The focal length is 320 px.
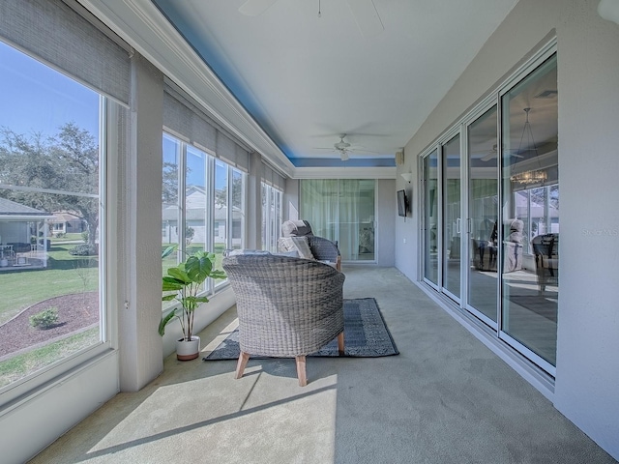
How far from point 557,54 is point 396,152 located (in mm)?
5142

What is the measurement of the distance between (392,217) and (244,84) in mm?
5222

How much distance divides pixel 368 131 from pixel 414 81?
6.51 ft

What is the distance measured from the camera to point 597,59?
1528mm

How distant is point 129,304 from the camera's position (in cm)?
204

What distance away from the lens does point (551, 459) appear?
142 centimetres

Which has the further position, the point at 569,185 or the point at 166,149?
the point at 166,149

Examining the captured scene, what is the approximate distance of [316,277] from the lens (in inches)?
81.0

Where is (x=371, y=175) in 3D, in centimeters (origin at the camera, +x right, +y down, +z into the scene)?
(151, -137, 769)

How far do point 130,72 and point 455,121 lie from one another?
321 cm

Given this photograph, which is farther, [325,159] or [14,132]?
[325,159]

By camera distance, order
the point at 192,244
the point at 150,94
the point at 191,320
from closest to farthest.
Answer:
the point at 150,94, the point at 191,320, the point at 192,244

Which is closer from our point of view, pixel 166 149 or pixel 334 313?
pixel 334 313

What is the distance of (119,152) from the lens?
2.02 metres

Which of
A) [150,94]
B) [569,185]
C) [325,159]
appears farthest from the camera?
[325,159]

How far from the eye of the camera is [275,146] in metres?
5.41

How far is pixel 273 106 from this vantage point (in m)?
4.32

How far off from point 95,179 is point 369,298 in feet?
11.7

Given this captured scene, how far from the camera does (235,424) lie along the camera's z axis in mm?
1681

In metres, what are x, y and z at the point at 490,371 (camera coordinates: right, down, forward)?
(1.28, 0.99, 2.25)

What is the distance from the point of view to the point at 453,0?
7.29 ft

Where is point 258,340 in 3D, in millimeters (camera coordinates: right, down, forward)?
(-340, 729, 2129)

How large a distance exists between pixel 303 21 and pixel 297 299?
210 centimetres
